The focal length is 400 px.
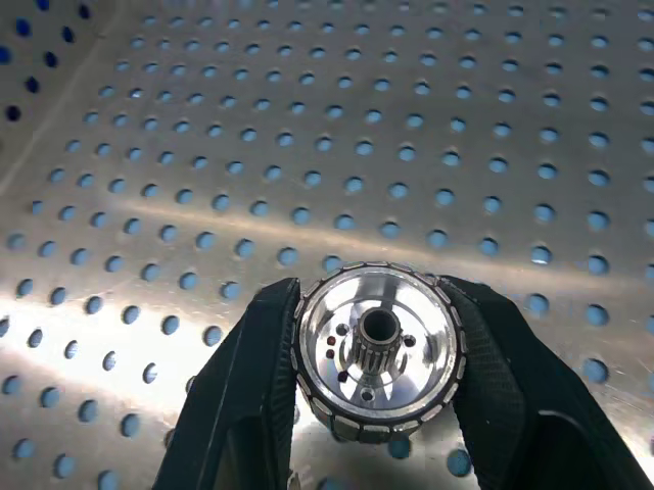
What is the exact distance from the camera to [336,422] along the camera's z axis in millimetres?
77

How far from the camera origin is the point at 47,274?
152 millimetres

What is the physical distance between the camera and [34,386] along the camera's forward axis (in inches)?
5.27

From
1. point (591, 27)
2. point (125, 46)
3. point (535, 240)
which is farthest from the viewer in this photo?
point (125, 46)

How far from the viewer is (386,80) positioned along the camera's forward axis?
6.78 inches

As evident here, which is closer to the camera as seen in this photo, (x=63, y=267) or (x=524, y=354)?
(x=524, y=354)

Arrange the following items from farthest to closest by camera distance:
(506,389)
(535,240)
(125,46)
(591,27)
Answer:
(125,46)
(591,27)
(535,240)
(506,389)

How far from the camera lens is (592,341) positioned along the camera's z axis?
4.70 inches

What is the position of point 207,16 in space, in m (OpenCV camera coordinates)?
(-0.058, -0.115, 0.206)

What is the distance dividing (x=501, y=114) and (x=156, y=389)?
15.9 cm

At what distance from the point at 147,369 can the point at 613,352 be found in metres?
0.14

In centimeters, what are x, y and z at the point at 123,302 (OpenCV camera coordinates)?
(-7.0, 2.2, 14.4)

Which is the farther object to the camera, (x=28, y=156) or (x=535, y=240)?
(x=28, y=156)

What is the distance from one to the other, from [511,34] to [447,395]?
16.4cm

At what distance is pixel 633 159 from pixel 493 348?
0.12 metres

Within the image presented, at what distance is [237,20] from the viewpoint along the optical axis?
8.00 inches

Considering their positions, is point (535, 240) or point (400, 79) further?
point (400, 79)

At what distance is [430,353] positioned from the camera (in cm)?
8.2

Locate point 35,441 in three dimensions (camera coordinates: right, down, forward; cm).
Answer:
(-9.0, 6.3, 12.6)

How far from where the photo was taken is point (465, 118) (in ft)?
0.52

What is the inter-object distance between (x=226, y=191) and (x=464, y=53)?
11.6cm

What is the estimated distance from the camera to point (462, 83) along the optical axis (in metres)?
0.17

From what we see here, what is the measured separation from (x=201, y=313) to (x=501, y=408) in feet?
0.33
